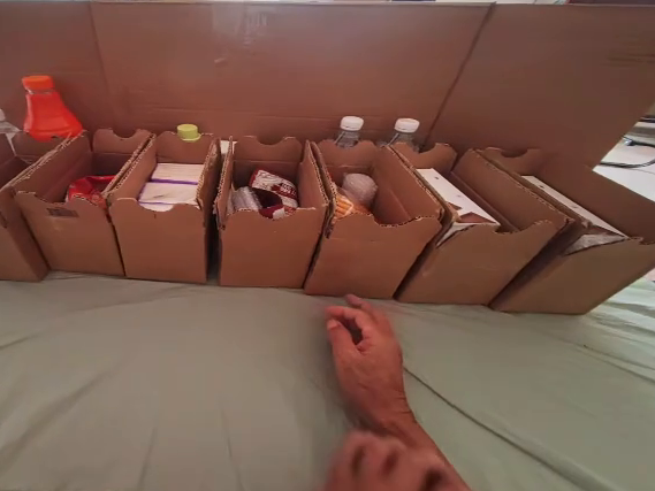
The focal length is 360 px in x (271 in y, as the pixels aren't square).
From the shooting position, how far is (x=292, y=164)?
0.576 meters

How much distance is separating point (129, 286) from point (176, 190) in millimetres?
190

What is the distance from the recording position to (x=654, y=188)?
2.600m

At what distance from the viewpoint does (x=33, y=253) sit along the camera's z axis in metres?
0.402

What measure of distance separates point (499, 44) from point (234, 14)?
36.1 centimetres

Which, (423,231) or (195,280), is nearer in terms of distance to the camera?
(423,231)

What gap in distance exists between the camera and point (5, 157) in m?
0.437

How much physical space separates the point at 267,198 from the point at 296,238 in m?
0.123

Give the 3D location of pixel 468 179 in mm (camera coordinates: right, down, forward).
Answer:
(194, -131, 592)

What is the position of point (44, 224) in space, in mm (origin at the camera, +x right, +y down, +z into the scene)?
(-338, -24, 372)

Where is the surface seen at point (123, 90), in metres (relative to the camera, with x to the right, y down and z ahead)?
(-0.325, -0.332, 0.483)

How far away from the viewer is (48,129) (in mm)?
447

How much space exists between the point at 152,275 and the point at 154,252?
0.068 metres

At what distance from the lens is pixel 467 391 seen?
48.3cm

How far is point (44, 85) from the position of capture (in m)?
0.391

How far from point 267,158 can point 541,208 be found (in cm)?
34.2

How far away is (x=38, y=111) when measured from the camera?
1.374ft

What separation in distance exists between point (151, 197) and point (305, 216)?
0.220m

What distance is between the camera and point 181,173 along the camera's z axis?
0.522 meters
